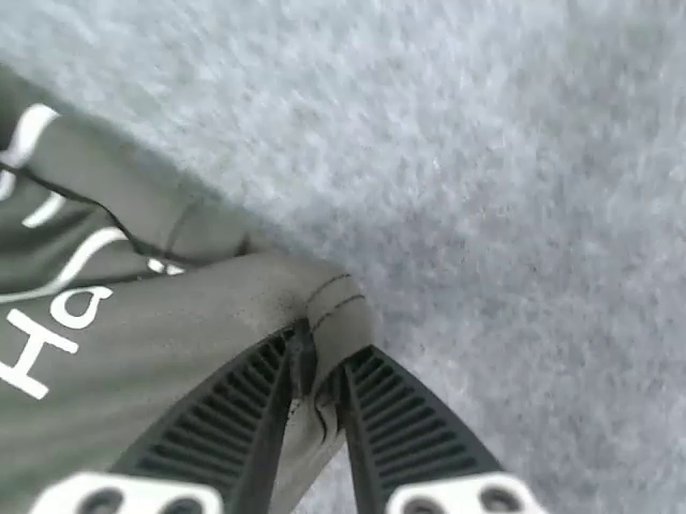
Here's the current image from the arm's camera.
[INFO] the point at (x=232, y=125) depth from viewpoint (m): 0.153
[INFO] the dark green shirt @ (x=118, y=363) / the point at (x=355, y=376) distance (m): 0.074
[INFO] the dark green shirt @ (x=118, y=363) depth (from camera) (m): 0.140
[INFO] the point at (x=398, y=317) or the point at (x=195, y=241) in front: point at (x=195, y=241)
